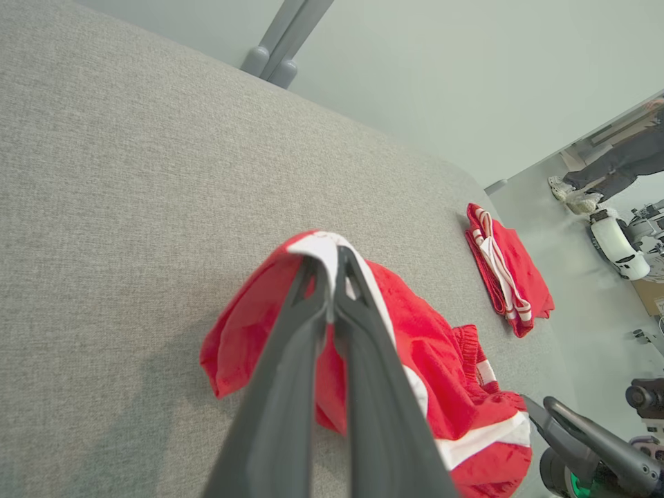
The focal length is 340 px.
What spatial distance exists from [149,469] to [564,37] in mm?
987

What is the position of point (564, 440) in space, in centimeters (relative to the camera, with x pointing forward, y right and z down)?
(25.1, 17.1, 14.1)

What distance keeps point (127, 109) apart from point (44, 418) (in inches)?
7.67

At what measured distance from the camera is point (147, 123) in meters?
0.231

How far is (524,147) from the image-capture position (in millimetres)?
1064

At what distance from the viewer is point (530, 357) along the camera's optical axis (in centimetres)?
46.6

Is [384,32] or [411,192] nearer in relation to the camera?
[411,192]

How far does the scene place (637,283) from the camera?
2959 millimetres

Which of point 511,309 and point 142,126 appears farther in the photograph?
point 511,309

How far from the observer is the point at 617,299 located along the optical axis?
9.106 ft

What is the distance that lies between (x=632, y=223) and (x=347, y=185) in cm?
356.0

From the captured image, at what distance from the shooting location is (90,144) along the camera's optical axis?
0.198m

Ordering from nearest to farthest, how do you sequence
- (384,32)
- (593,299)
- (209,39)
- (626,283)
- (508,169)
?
1. (209,39)
2. (384,32)
3. (508,169)
4. (593,299)
5. (626,283)

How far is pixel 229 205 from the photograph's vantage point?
245 mm

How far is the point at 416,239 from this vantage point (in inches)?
15.40

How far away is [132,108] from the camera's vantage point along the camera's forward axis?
0.753ft

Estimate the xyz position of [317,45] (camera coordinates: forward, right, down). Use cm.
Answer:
(62.6, -2.7, -38.7)

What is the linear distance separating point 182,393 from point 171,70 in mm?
256

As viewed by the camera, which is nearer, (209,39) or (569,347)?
(209,39)

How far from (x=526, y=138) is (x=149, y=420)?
3.845 feet

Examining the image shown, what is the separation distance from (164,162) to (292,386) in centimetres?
21.4

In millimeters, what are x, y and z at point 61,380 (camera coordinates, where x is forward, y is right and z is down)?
(149, -125, 61)

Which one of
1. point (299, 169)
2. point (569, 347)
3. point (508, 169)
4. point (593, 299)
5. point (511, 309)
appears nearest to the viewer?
point (299, 169)
